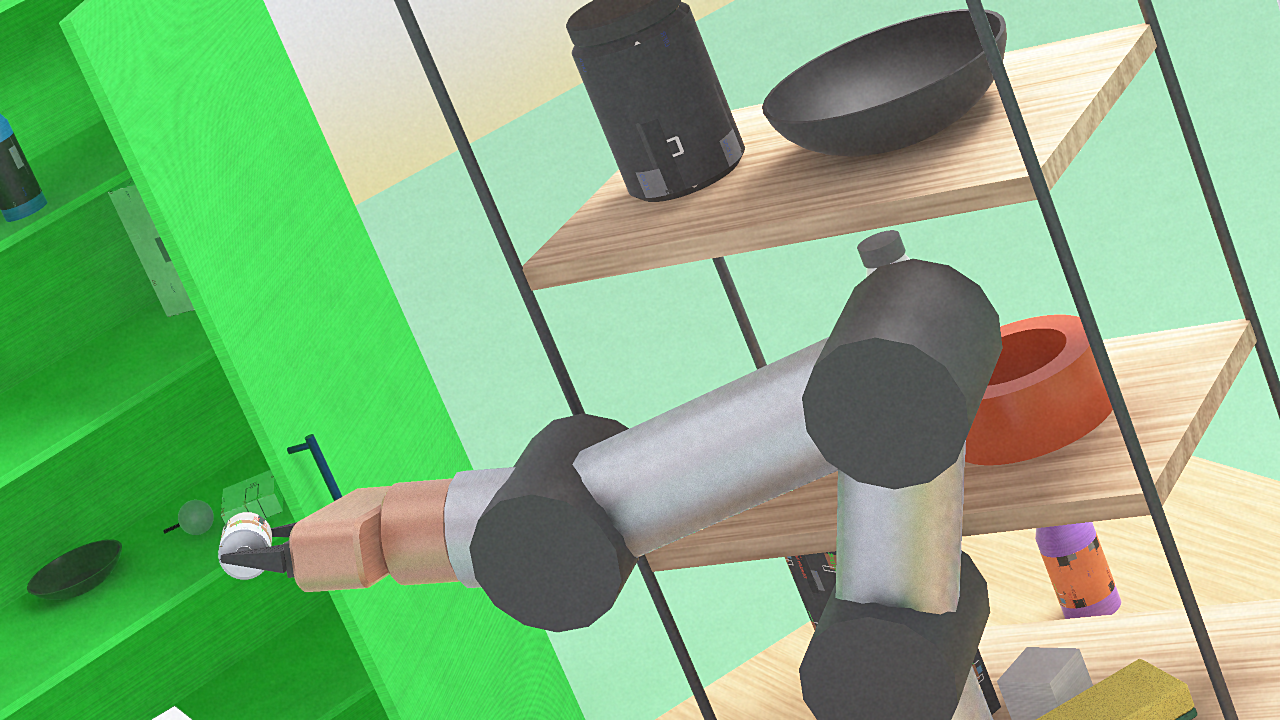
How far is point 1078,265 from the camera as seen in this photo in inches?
184.61

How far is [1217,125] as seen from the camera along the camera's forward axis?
501.0cm

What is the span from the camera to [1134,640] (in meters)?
2.117

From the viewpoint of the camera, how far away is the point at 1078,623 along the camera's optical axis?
2170 millimetres

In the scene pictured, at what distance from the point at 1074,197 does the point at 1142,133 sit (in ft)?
0.768

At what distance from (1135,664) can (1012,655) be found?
147mm

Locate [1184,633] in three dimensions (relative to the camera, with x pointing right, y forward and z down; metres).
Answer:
(0.378, 2.100, 0.190)

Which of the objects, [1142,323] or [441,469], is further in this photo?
[1142,323]

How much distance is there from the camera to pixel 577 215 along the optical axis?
2.010m

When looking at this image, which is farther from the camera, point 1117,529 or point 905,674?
point 1117,529

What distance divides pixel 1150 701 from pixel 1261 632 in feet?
0.411

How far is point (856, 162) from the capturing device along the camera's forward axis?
6.203 ft

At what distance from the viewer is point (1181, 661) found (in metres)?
2.067

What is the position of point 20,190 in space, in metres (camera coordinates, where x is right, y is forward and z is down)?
(-0.698, 3.403, -0.191)

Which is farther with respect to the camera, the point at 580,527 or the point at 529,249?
the point at 529,249

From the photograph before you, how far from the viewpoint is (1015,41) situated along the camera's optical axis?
583.5 cm

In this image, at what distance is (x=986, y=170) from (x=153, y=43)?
1631 millimetres
